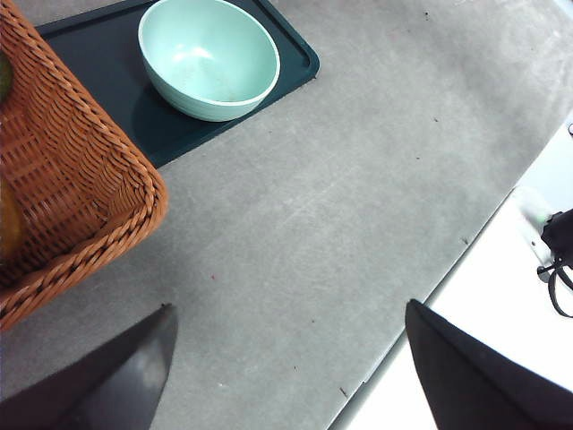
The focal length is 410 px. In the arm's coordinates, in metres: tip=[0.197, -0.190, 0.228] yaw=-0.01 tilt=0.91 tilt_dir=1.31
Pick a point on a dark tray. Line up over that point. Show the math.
Dark tray: pixel (96, 42)
Spot straight below the gripper: (207, 390)
Error right in the picture ≈ -0.135 m
Error up in the picture ≈ 0.289 m
Picture right, in the arm's axes = (cos(yaw), sin(yaw)) = (cos(-0.01), sin(-0.01)) = (1.000, -0.010)
Picture up, in the arm's axes = (-sin(yaw), cos(yaw)) = (0.010, 1.000)
Move = error right · picture right + error up · picture up = -0.135 · (1.000, -0.010) + 0.289 · (0.010, 1.000) = (-0.132, 0.290) m
Target = tip + move = (0.197, -0.190) + (-0.132, 0.290) = (0.065, 0.100) m
Distance to move = √((-0.132)² + 0.290²) = 0.319 m
Lined up before the move (within 0.02 m)? 0.319 ≥ 0.02, so no
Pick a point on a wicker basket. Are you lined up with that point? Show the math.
Wicker basket: pixel (92, 197)
Spot straight below the gripper: (207, 390)
Error right in the picture ≈ -0.102 m
Error up in the picture ≈ 0.129 m
Picture right, in the arm's axes = (cos(yaw), sin(yaw)) = (cos(-0.01), sin(-0.01)) = (1.000, -0.010)
Picture up, in the arm's axes = (-sin(yaw), cos(yaw)) = (0.010, 1.000)
Move = error right · picture right + error up · picture up = -0.102 · (1.000, -0.010) + 0.129 · (0.010, 1.000) = (-0.101, 0.130) m
Target = tip + move = (0.197, -0.190) + (-0.101, 0.130) = (0.096, -0.060) m
Distance to move = √((-0.101)² + 0.130²) = 0.165 m
Lined up (within 0.02 m)? 0.165 ≥ 0.02, so no
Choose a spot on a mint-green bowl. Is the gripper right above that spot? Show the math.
Mint-green bowl: pixel (211, 60)
Spot straight below the gripper: (207, 390)
Error right in the picture ≈ -0.030 m
Error up in the picture ≈ 0.301 m
Picture right, in the arm's axes = (cos(yaw), sin(yaw)) = (cos(-0.01), sin(-0.01)) = (1.000, -0.010)
Picture up, in the arm's axes = (-sin(yaw), cos(yaw)) = (0.010, 1.000)
Move = error right · picture right + error up · picture up = -0.030 · (1.000, -0.010) + 0.301 · (0.010, 1.000) = (-0.027, 0.301) m
Target = tip + move = (0.197, -0.190) + (-0.027, 0.301) = (0.170, 0.111) m
Distance to move = √((-0.027)² + 0.301²) = 0.302 m
Lined up (within 0.02 m)? 0.302 ≥ 0.02, so no
